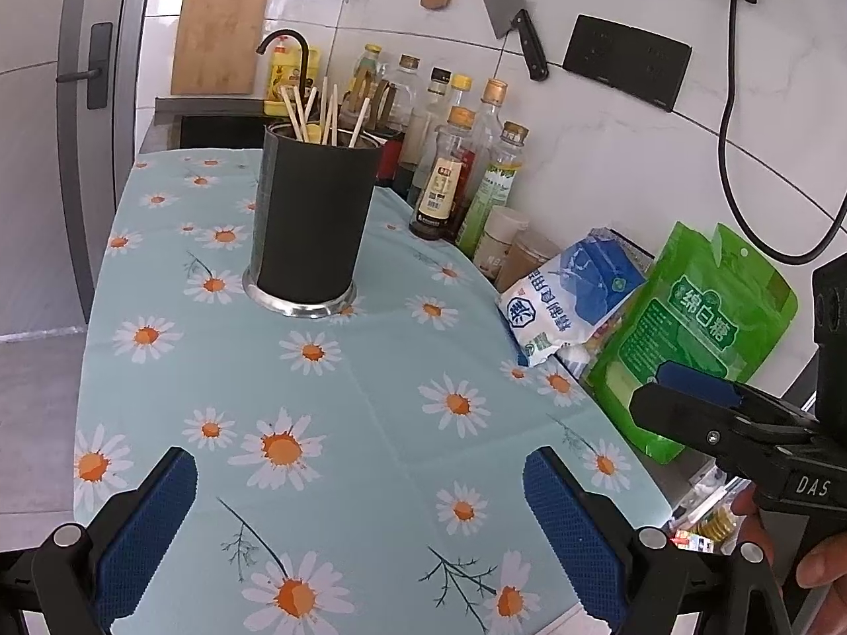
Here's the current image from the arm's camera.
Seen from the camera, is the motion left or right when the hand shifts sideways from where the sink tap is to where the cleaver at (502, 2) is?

right

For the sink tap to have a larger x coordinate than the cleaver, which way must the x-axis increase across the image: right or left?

left

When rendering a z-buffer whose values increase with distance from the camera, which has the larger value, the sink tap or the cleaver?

the sink tap

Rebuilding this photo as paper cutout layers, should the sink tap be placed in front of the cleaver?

no

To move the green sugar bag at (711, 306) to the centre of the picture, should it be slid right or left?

left

